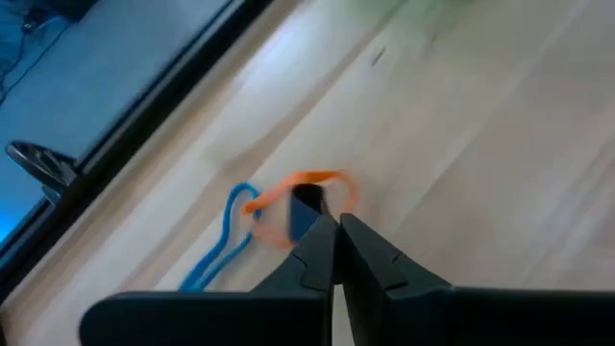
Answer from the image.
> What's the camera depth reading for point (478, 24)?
183 mm
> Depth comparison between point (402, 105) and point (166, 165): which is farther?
point (166, 165)
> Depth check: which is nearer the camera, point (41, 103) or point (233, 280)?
point (233, 280)
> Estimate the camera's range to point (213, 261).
185 mm
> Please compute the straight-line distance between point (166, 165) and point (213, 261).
85 mm
